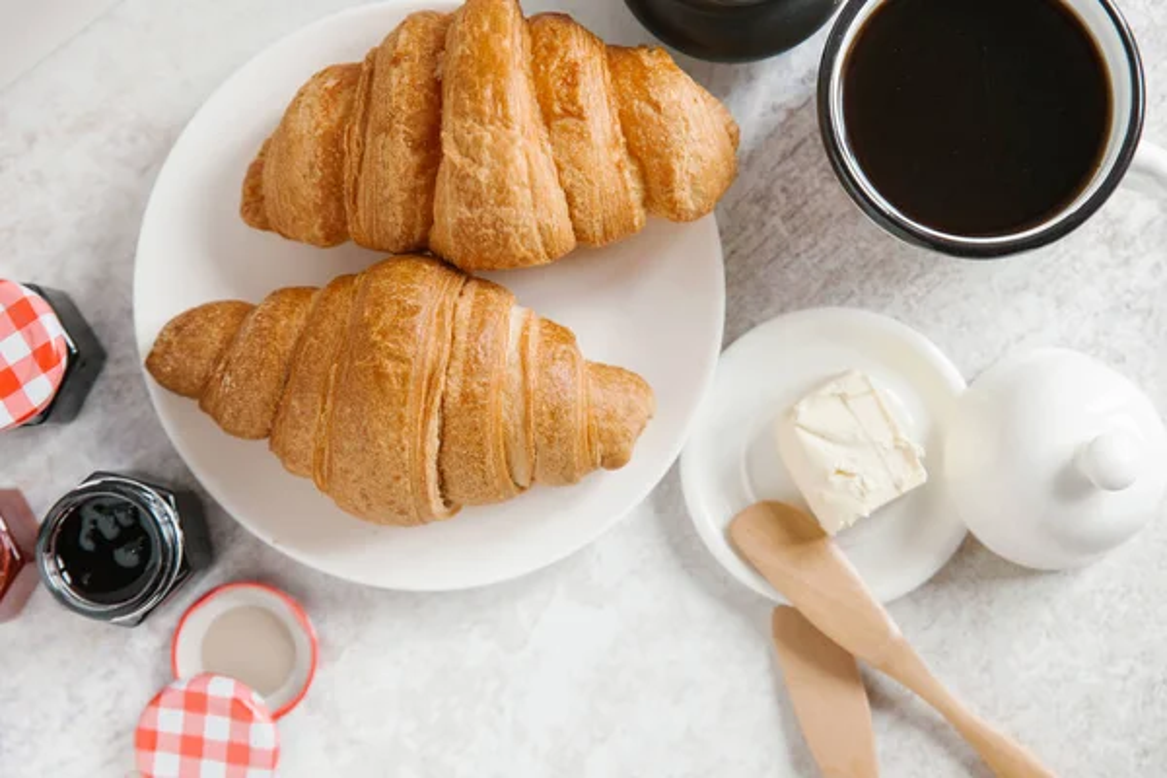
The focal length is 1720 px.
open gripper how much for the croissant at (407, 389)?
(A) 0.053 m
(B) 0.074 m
(B)
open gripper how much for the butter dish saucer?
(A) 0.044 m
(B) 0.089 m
(B)
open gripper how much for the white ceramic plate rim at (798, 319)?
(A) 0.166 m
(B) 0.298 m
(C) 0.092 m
(C)
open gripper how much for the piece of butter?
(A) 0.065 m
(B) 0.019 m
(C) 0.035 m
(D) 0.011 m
(C)
